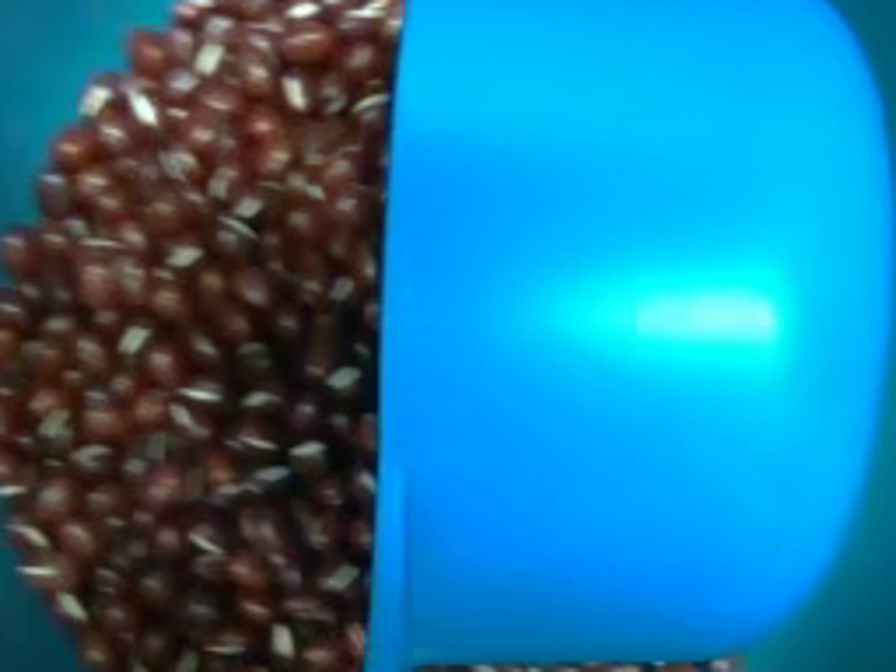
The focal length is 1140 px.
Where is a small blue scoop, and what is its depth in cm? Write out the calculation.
Position in the image: (642, 197)
Opposite edges: (383, 426), (869, 451)
Size in the image = sqrt((869 - 383)**2 + (451 - 426)**2) = 487 px
Actual size ~ 4.6 cm
Depth = focal length * actual size / size in the image = 1140 * 4.6 / 487 = 10.8 cm
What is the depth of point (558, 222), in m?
0.100
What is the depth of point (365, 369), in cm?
16.6
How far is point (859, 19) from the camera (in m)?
0.157
